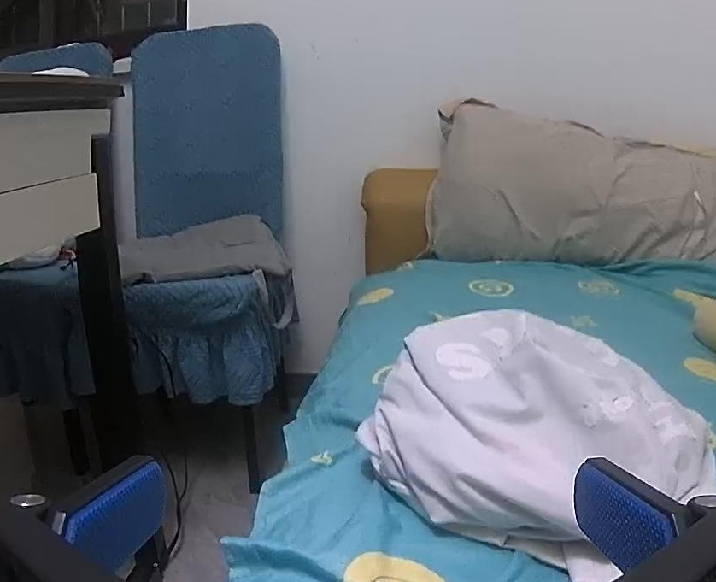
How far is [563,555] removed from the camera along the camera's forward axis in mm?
405

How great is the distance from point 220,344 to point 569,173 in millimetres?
767

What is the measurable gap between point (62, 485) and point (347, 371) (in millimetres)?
851

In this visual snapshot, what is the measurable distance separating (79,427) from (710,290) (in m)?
1.331

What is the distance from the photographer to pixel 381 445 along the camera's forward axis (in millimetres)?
495

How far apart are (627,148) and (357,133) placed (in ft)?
2.031

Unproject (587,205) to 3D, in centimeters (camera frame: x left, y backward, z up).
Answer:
(-45.8, -121.0, 17.3)

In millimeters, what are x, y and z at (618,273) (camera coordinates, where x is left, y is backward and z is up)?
(-516, -1191, 38)

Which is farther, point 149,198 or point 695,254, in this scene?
point 149,198

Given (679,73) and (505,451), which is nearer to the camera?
(505,451)

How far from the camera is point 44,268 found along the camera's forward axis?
122.6 centimetres

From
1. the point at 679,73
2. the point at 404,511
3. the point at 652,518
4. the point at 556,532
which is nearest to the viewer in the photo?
the point at 652,518

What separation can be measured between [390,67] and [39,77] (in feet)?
3.118

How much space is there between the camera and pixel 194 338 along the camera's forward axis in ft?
3.803

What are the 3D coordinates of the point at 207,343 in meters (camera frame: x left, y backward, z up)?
(0.281, -1.162, -0.098)

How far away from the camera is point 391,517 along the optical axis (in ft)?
1.566

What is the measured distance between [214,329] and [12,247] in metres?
0.538

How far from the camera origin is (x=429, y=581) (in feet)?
1.299

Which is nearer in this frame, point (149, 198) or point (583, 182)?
point (583, 182)

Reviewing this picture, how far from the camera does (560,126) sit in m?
1.288

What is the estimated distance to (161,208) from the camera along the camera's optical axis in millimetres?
1495

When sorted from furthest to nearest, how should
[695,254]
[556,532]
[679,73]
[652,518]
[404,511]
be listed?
[679,73] → [695,254] → [404,511] → [556,532] → [652,518]

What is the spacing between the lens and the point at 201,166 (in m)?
1.472
